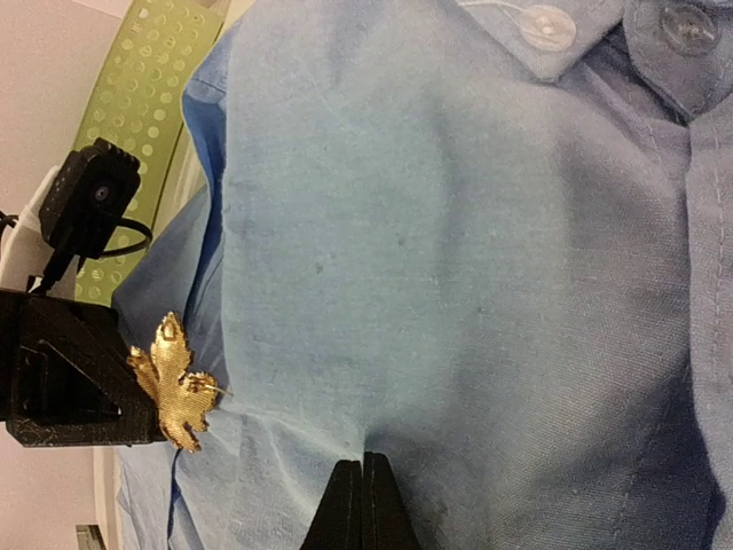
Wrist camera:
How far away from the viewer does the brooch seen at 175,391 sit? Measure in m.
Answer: around 0.119 m
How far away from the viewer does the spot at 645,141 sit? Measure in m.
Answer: around 0.057 m
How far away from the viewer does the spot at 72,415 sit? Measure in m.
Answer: around 0.128 m
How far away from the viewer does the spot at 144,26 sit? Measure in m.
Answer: around 0.230 m
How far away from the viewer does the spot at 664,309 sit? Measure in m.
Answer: around 0.052 m
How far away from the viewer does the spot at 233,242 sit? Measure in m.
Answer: around 0.120 m
